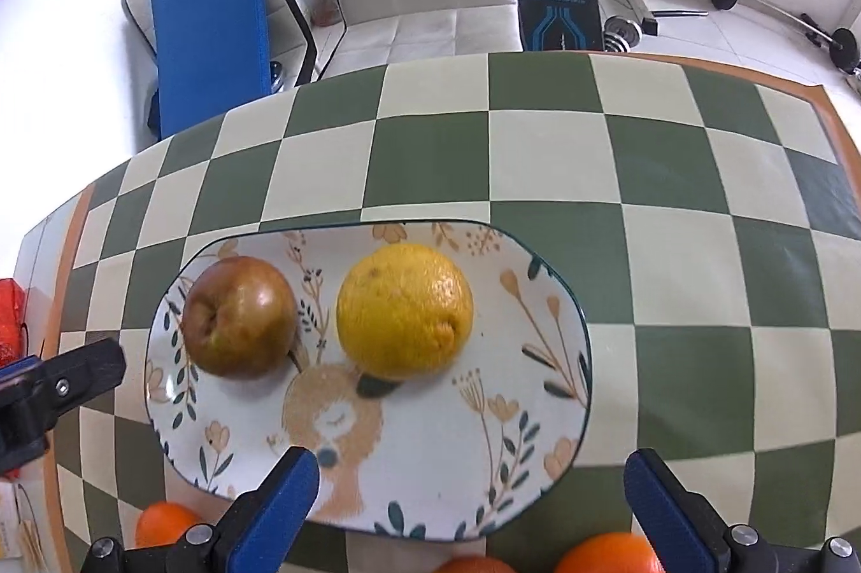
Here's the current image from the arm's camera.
Query: How much is the width of the large yellow citrus? Answer in a sentence.
Result: The breadth of the large yellow citrus is about 5.9 centimetres.
Query: Which has more distance from the camera: the large yellow citrus or the floral plate? Answer in a sentence.
Result: Of the floral plate and the large yellow citrus, the more distant from the viewpoint is the floral plate.
Query: Depth to the red-brown apple, please. Answer in a sentence.
Result: The camera's distance to the red-brown apple comes out to 16.2 centimetres.
